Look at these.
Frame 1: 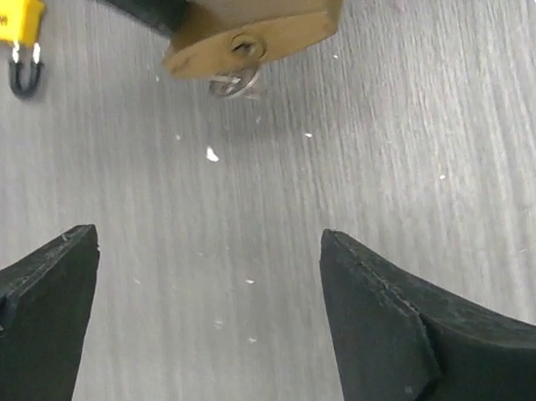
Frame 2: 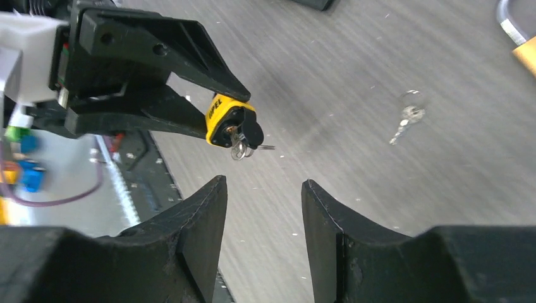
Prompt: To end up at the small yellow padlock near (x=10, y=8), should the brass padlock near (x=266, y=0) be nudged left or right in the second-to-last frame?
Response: Left.

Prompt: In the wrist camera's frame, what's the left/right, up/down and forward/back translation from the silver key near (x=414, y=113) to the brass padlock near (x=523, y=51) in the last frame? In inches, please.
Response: Right 2.5 inches, up 1.7 inches and back 1.9 inches.

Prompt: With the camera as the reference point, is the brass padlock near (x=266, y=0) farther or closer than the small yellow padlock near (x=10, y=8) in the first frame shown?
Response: Closer.

